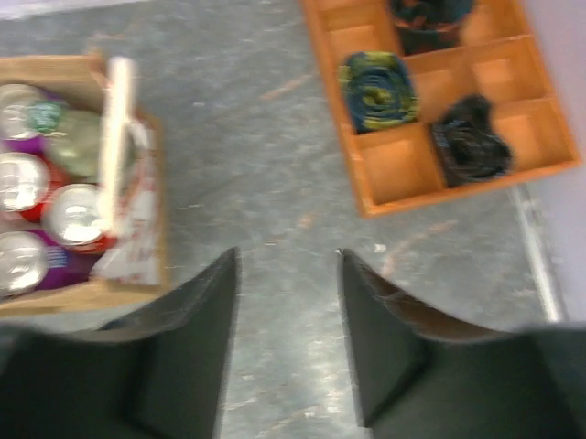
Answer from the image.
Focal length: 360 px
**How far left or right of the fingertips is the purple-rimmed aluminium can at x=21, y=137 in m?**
0.242 meters left

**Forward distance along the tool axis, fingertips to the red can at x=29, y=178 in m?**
about 0.144 meters

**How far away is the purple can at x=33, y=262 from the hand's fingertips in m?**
about 0.266 meters

